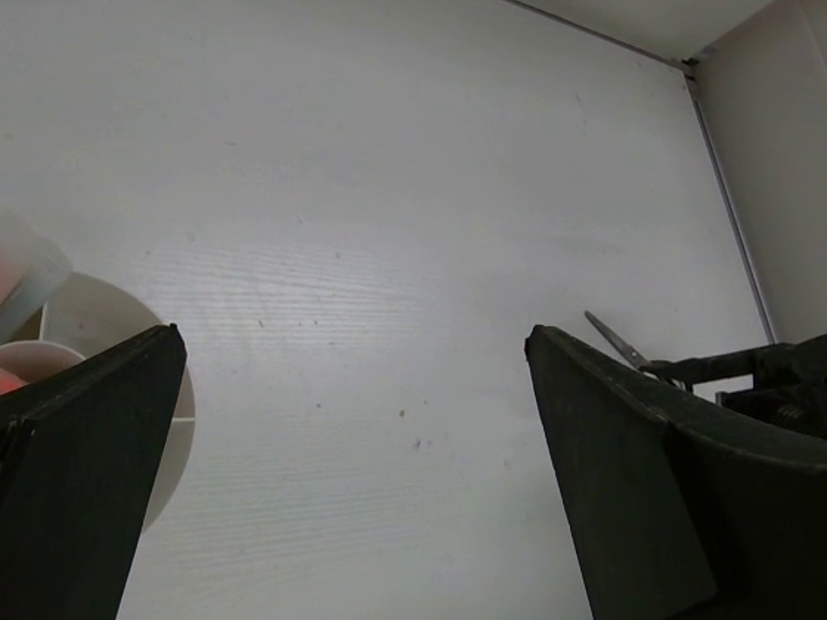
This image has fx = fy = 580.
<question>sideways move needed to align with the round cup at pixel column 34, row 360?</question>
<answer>14.0 centimetres to the left to line up with the round cup at pixel column 34, row 360.</answer>
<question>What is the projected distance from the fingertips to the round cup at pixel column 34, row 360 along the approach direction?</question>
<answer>The round cup at pixel column 34, row 360: 4.4 centimetres.</answer>
